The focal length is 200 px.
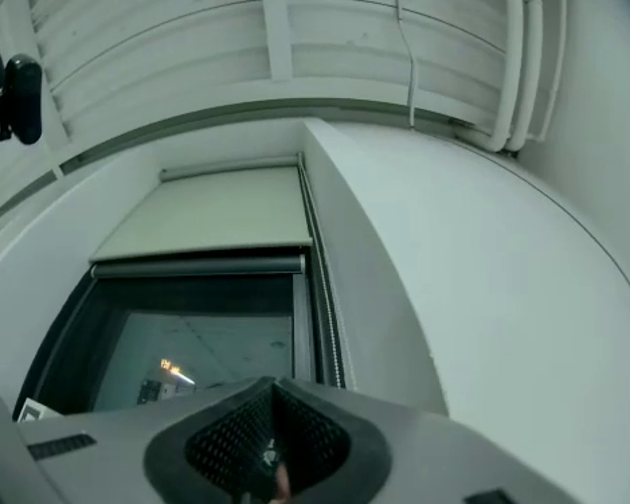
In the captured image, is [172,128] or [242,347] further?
[172,128]

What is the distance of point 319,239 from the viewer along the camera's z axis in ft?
1.809

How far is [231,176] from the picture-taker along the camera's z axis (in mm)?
901

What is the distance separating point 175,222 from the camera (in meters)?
0.604

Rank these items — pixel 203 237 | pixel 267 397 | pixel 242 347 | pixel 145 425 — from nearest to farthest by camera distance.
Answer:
pixel 145 425 < pixel 267 397 < pixel 242 347 < pixel 203 237

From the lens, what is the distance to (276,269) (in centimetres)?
51.0

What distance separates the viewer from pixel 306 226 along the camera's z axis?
1.992ft

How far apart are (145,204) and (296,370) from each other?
0.919 meters

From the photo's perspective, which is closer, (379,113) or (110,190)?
(110,190)

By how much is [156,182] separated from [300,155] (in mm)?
765

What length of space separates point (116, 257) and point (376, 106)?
1.387m

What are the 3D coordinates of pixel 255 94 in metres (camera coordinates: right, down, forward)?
(-0.270, -0.832, 0.908)

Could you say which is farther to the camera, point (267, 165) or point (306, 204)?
point (267, 165)

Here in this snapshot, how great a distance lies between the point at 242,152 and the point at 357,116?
2.152 ft

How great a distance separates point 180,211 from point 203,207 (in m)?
0.094

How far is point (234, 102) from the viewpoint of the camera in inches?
35.82

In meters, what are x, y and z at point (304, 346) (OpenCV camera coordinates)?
(-0.017, 0.183, 0.370)

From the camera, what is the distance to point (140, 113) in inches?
32.06

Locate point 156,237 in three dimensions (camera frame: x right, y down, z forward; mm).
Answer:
(-512, -62, 540)

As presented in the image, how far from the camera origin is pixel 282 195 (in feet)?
2.475

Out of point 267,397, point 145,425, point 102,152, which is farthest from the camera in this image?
point 102,152

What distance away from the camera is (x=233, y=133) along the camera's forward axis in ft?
2.964

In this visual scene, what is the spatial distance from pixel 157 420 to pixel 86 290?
776 mm
